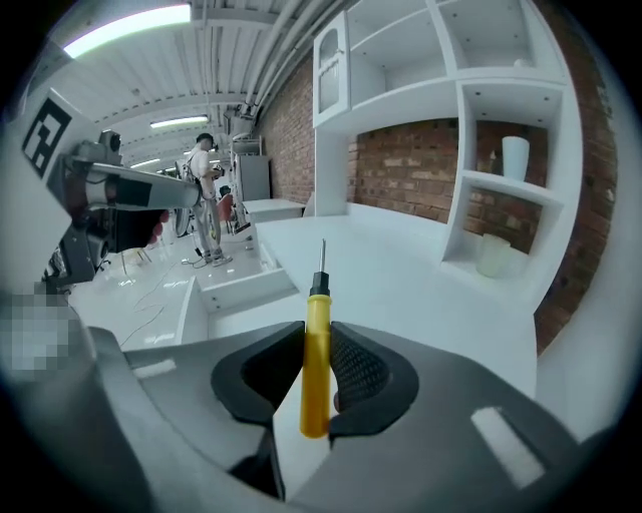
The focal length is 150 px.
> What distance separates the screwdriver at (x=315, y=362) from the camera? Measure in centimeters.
I'd say 9.7 cm.
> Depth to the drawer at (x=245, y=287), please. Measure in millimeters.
Estimated at 399 mm.
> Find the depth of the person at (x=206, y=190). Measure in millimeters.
The camera is 1406 mm from the person at (x=206, y=190).
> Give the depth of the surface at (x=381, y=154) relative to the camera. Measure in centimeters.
About 74.8 cm.
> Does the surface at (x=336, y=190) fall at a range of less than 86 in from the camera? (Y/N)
Y
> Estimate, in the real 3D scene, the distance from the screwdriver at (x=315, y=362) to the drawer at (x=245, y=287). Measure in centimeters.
That's roughly 37.1 cm.
